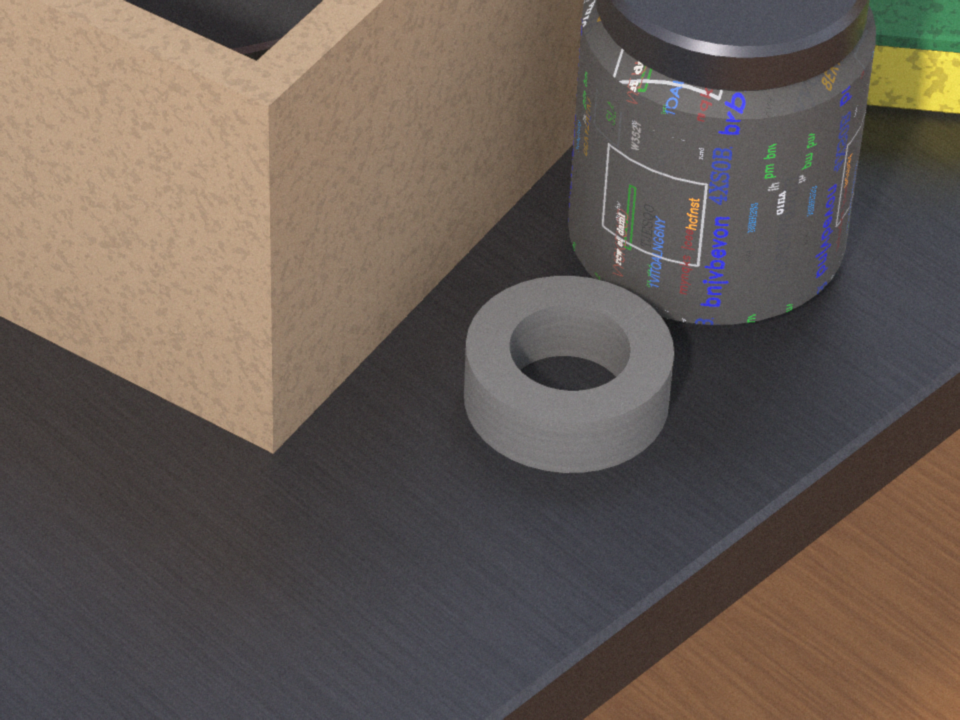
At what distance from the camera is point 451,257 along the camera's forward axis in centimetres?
96.8

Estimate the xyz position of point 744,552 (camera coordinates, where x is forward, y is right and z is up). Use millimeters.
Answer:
(913, 69, -50)

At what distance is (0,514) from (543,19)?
0.200m

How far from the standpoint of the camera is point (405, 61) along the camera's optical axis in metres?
0.890

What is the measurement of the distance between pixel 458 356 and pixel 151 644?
129 mm

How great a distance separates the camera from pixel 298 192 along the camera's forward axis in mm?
868

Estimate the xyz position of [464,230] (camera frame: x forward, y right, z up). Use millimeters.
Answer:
(968, -4, 36)

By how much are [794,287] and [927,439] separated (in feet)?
0.187

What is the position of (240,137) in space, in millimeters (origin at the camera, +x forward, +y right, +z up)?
(848, -58, 54)

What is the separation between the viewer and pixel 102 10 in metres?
0.858

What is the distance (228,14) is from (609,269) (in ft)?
0.516

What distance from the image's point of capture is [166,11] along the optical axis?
1036 millimetres

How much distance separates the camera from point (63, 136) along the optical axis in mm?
888

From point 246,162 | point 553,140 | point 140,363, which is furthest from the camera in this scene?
point 553,140

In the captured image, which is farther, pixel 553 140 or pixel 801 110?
pixel 553 140

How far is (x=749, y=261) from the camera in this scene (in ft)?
3.068

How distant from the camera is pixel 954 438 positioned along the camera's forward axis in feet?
6.426

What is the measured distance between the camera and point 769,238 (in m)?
0.931

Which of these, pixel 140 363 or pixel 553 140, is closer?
pixel 140 363

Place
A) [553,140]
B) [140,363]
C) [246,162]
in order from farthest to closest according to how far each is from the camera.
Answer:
[553,140], [140,363], [246,162]

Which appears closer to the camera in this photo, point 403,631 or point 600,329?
point 403,631

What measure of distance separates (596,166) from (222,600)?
15.7cm

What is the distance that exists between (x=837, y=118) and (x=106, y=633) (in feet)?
0.758
